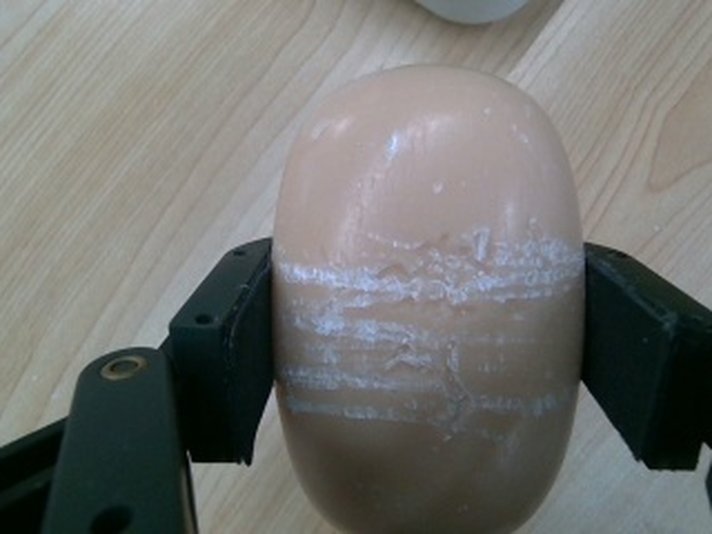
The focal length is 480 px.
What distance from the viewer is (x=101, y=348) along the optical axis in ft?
0.554

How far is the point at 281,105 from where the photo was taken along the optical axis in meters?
0.167

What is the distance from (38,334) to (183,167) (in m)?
0.078

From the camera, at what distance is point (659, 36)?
0.151 metres

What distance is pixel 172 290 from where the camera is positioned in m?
0.167

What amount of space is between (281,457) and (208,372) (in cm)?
10.4

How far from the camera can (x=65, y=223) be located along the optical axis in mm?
175

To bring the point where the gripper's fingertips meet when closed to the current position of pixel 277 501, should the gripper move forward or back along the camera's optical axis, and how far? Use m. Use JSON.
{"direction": "forward", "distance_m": 0.046}

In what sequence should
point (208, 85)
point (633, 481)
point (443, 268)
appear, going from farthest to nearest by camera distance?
point (208, 85), point (633, 481), point (443, 268)

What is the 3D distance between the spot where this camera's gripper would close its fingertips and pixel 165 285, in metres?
0.096

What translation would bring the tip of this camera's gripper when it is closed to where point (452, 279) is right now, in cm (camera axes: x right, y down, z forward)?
(0.0, -0.6, -4.3)

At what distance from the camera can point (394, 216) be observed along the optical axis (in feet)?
0.230

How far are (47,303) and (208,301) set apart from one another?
0.134 meters

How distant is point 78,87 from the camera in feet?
0.585

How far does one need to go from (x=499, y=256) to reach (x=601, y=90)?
0.115 metres

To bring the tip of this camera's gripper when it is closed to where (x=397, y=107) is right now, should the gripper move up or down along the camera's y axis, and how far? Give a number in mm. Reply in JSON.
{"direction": "up", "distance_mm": 32}

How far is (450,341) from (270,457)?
0.365ft

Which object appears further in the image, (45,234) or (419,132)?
(45,234)

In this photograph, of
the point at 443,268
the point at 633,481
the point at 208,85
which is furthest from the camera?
the point at 208,85

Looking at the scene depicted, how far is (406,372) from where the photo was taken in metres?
0.071

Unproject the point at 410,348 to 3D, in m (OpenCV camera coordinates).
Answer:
(0.008, 0.012, 0.071)

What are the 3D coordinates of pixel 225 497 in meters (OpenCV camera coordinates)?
(-0.043, 0.076, 0.161)

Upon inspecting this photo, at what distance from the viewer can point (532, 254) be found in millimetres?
70

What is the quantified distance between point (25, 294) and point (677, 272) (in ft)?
0.719

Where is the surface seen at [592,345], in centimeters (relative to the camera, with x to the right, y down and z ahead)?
(4.0, 1.3, 7.9)

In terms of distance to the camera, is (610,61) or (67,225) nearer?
(610,61)

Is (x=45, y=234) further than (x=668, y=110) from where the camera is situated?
Yes
